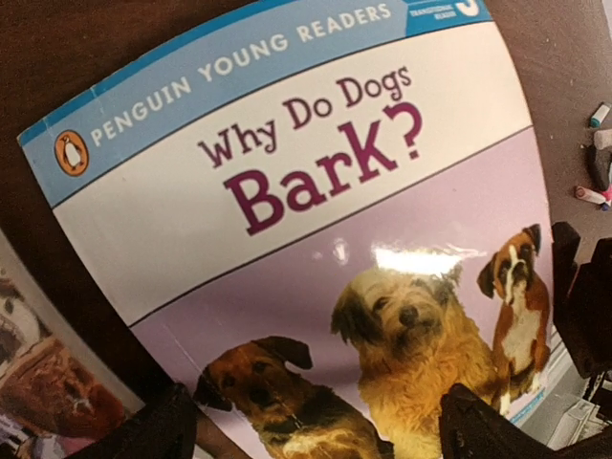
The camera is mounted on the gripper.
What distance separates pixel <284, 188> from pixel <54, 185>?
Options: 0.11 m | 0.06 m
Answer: 0.06 m
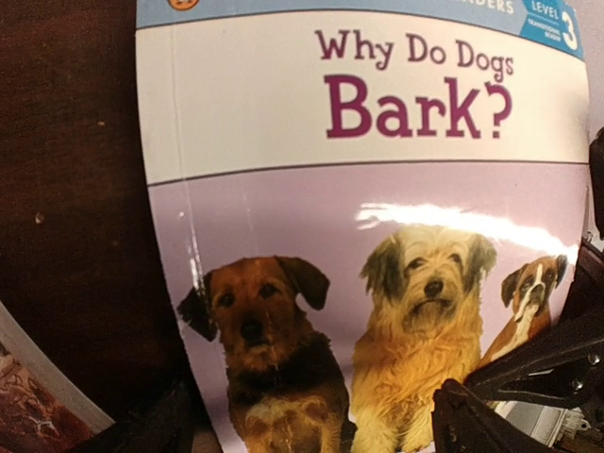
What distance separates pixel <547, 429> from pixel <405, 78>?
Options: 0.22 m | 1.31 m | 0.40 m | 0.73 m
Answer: 0.73 m
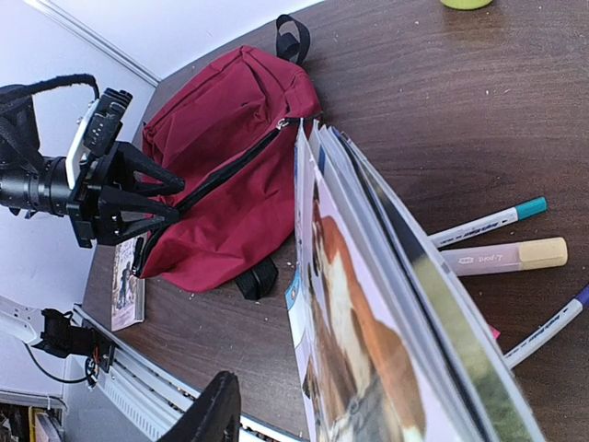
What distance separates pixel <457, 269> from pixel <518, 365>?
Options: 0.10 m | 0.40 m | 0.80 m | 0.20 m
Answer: 0.10 m
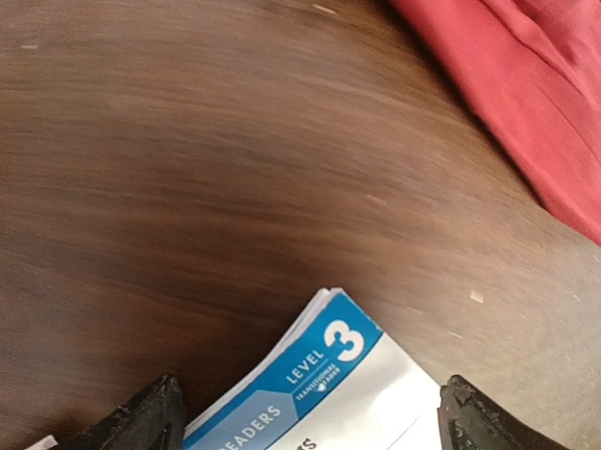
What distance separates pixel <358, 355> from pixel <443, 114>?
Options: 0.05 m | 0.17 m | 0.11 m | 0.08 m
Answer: 0.11 m
